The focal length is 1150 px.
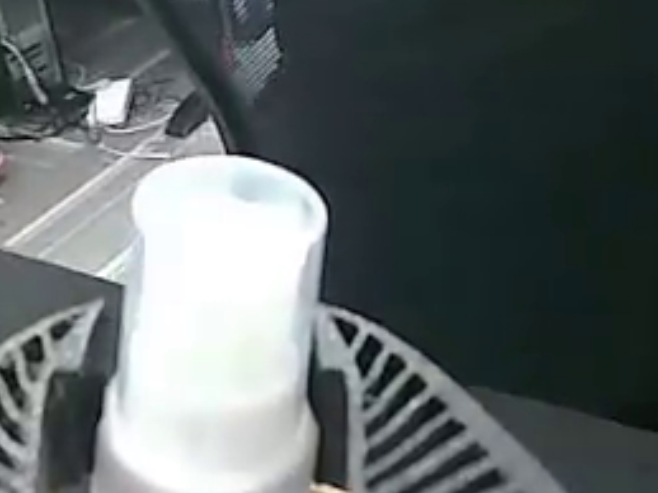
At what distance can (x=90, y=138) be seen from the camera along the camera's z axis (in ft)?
7.483

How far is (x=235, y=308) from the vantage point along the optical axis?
0.113 metres

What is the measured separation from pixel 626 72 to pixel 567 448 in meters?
0.230

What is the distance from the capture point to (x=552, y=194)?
71.8cm

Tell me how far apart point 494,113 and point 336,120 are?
10.2cm

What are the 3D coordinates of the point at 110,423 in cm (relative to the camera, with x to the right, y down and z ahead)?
(-2.3, 1.8, 12.2)

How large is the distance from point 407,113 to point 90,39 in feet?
6.874

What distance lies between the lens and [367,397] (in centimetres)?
11.3

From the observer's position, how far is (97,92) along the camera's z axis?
7.897 ft

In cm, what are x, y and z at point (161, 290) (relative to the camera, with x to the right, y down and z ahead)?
(-1.7, 0.4, 11.4)

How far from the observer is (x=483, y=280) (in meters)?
0.777

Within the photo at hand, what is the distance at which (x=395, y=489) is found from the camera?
0.329ft

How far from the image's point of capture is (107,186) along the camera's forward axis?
2.130 metres

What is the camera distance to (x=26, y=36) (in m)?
2.392

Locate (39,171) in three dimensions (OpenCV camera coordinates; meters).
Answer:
(-0.567, -0.145, 2.214)
